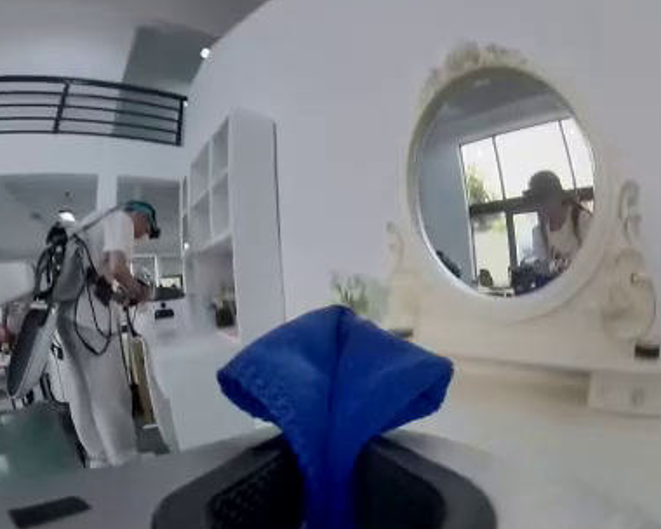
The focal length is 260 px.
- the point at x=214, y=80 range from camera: 2.3 m
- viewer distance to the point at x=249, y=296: 1.2 m
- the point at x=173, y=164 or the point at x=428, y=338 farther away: the point at x=173, y=164
